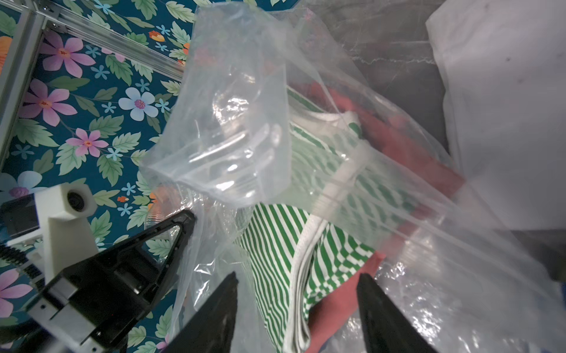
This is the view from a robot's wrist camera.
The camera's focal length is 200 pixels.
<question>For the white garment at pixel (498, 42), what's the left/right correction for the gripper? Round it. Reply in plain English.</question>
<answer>Approximately 14 centimeters to the right.</answer>
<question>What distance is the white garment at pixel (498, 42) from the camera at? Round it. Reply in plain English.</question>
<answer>Close to 13 centimeters.</answer>
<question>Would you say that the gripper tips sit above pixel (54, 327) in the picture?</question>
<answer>Yes.</answer>
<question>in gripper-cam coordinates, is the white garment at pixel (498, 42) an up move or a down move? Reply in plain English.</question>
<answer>Move the hand up.</answer>
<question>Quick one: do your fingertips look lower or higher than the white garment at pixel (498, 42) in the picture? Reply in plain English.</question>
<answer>The fingertips are lower in the picture.</answer>
